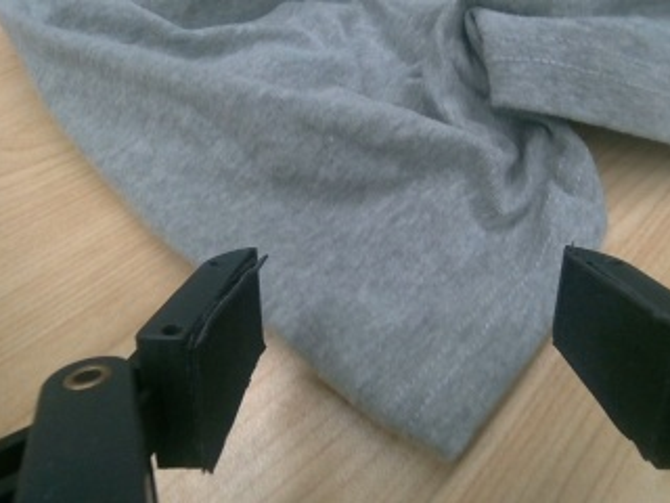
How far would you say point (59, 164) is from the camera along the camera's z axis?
179 millimetres

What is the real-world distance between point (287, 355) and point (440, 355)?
4.5 cm

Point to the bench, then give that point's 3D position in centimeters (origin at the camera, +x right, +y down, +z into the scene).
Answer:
[11, 252], at (-11.1, 0.0, 16.2)

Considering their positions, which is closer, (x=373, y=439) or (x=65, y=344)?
(x=373, y=439)

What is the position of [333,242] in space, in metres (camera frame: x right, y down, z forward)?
(0.000, -0.003, 0.140)

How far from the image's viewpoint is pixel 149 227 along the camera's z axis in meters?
0.153

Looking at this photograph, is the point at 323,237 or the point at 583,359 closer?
the point at 583,359

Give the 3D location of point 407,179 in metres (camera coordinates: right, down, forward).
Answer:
(0.023, -0.023, 0.142)

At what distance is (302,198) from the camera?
14.4cm

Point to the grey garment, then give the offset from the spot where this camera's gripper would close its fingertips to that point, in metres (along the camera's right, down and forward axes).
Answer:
[367, 198], offset (-0.006, -0.024, 0.030)

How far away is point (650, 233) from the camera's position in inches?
5.61

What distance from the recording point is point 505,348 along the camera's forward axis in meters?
0.122

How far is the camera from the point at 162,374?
2.63 inches

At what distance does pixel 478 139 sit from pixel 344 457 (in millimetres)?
102

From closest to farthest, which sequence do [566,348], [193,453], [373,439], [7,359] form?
[193,453], [566,348], [373,439], [7,359]

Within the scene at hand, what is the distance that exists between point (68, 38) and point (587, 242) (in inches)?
7.27

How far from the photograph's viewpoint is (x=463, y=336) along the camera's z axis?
0.124 metres

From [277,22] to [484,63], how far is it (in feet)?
0.304

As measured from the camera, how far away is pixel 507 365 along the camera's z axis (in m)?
0.121
